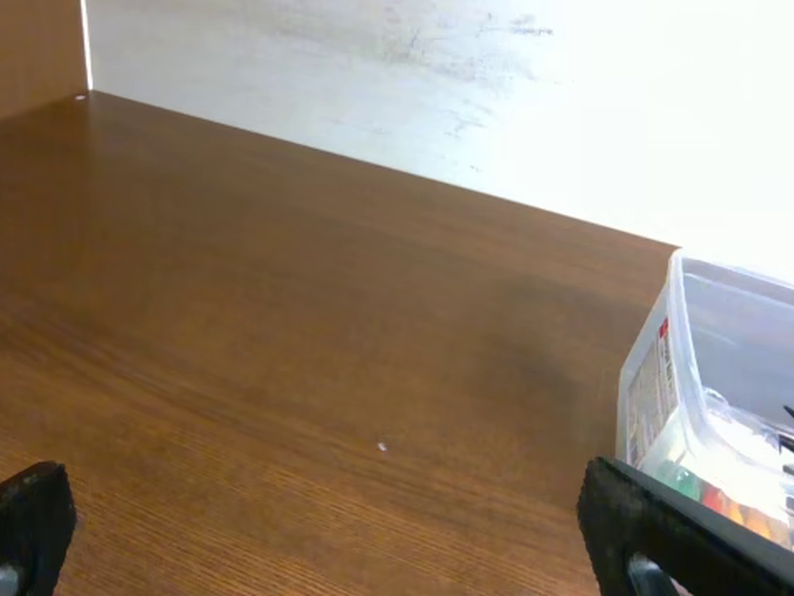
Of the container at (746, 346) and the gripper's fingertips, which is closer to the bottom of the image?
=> The gripper's fingertips are closer to the bottom edge than the container at (746, 346).
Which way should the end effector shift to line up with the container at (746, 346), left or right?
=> Right, that's it.
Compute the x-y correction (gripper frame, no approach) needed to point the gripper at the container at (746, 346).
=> The gripper should go 10 in to the right and 4 in down.
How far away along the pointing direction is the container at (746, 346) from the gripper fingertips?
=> 9 in more.
